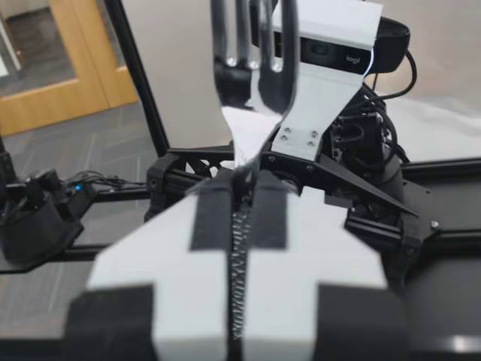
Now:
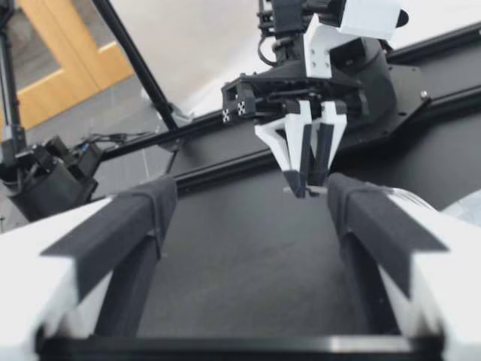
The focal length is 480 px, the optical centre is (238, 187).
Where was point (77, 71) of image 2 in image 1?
[91, 84]
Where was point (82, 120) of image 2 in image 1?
[84, 133]
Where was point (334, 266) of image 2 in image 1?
out of view
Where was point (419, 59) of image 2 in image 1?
[434, 178]
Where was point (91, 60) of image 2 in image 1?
[107, 77]
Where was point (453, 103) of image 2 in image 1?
[463, 240]
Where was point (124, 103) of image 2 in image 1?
[130, 126]
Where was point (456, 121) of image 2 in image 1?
[463, 260]
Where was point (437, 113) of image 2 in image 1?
[444, 247]
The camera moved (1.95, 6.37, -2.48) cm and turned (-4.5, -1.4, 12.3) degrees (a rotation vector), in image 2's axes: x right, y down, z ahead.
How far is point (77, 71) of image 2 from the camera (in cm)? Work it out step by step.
In image 1: (91, 84)
Lens distortion: small
With the camera's turn undone = (91, 84) rotated by (4.5, 1.4, -12.3) degrees = (78, 78)
Parallax in y = 78 - 71 = 7 px, too small to triangulate
Estimated depth ≈ 389.7 cm
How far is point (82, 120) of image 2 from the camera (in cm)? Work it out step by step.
In image 1: (84, 133)
Lens distortion: small
With the camera's turn undone = (84, 133) rotated by (4.5, 1.4, -12.3) degrees = (83, 128)
Parallax in y = 128 - 120 = 8 px, too small to triangulate
Estimated depth ≈ 359.5 cm
